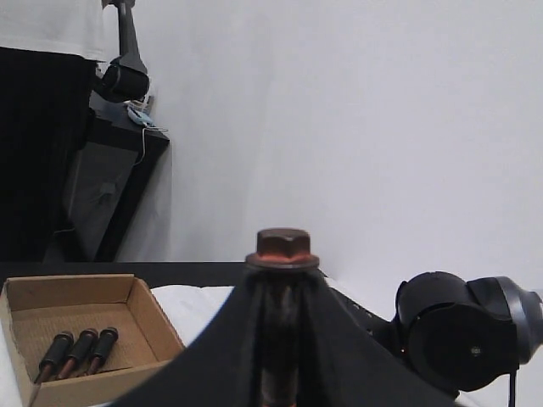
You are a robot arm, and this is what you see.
real distance the surface at (x=83, y=338) to the surface at (x=489, y=37) (inches): 28.9
the surface at (x=489, y=37) camera range (inches): 27.5
viewer distance to the surface at (x=83, y=338) (inches): 17.8
the surface at (x=131, y=237) → the surface at (x=98, y=136) length (inches): 18.2
nearer the camera, the surface at (x=131, y=237) or the surface at (x=423, y=173): surface at (x=423, y=173)
the surface at (x=332, y=334) z distance from camera (inches): 3.3
nearer of the surface at (x=98, y=136) and the surface at (x=468, y=324): surface at (x=468, y=324)
